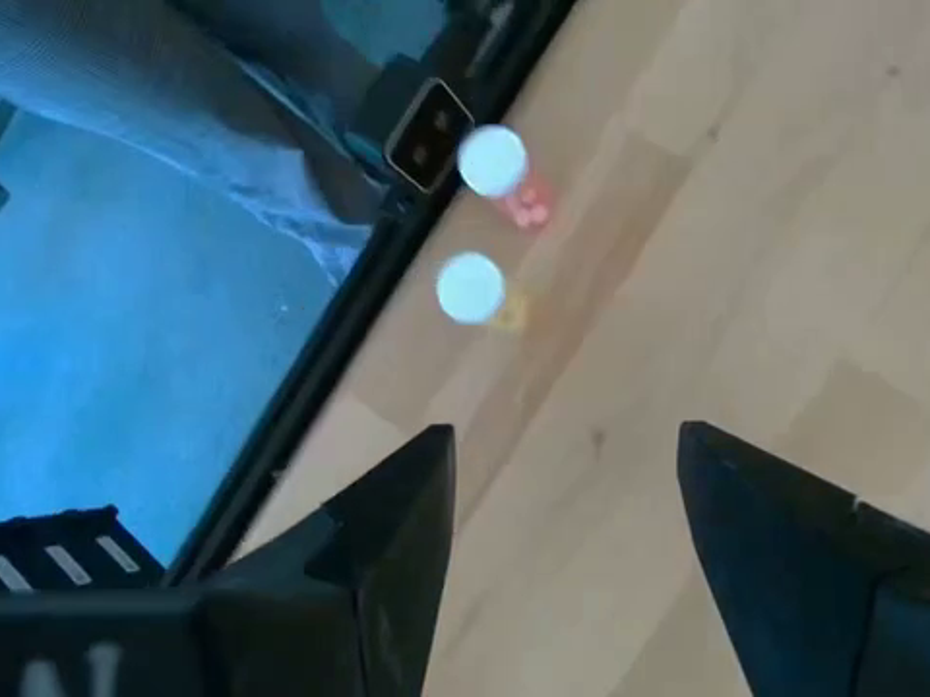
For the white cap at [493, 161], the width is 2.8 centimetres.
